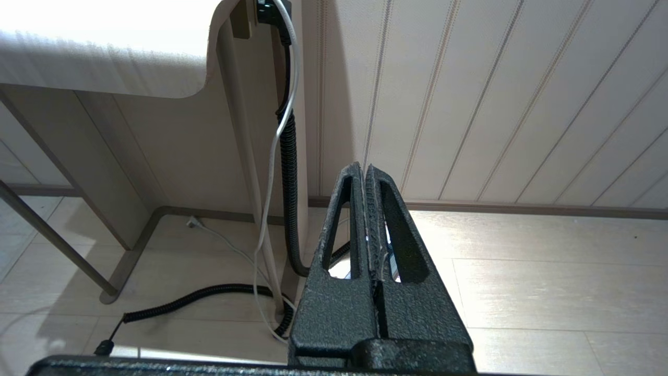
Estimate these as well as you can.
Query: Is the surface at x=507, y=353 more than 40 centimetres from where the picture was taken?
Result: yes
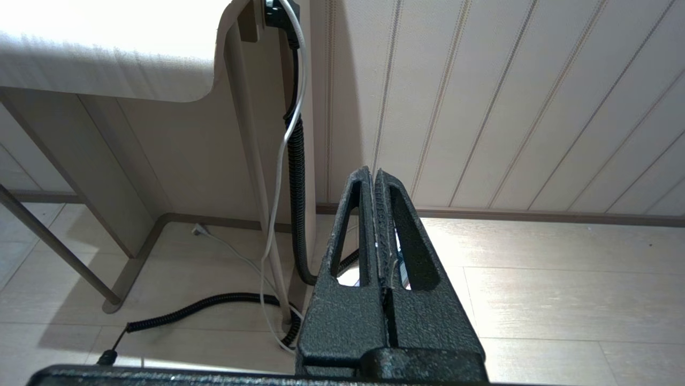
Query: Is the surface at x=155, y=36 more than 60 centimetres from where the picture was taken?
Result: no
